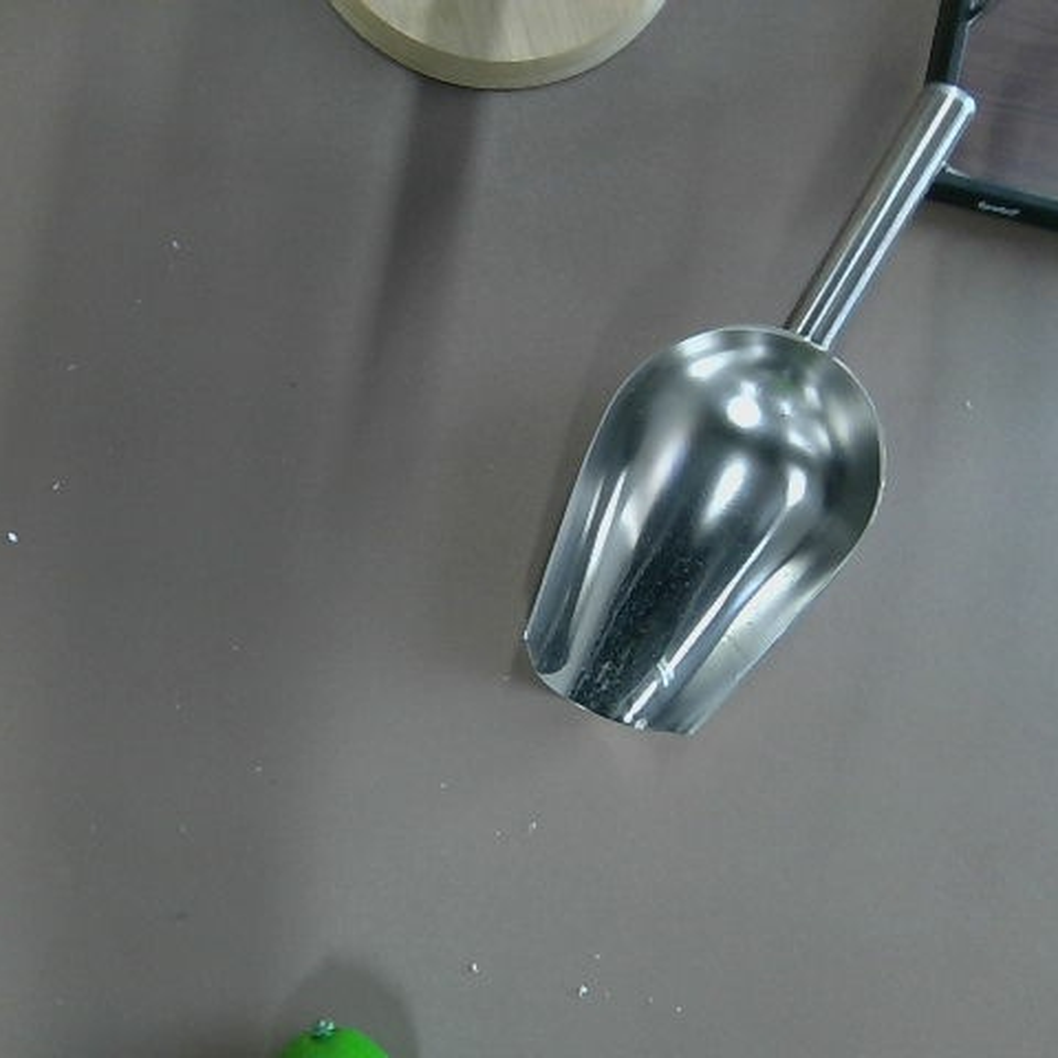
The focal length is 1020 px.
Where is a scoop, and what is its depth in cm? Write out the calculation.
Position in the image: (728, 483)
Opposite edges: (692, 337), (881, 489)
Size in pixels = sqrt((881 - 692)**2 + (489 - 337)**2) = 243 px
Actual size ~ 8.1 cm
Distance = focal length * actual size / size in pixels = 1020 * 8.1 / 243 = 34.0 cm
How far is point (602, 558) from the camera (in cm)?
35.2
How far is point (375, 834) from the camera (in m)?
0.367
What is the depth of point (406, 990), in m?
0.367
